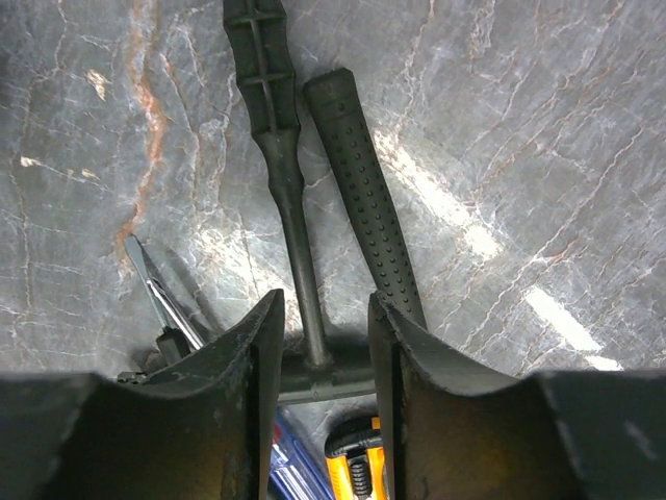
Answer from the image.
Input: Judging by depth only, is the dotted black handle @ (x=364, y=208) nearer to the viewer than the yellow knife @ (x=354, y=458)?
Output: Yes.
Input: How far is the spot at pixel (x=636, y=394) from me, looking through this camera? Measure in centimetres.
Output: That's 3 centimetres.
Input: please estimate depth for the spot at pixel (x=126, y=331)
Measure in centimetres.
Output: Around 21 centimetres.
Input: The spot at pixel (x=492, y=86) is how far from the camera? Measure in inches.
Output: Around 7 inches.
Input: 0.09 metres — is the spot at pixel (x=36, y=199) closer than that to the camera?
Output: No.
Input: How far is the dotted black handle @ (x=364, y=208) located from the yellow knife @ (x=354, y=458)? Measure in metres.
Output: I'd say 0.14 metres.
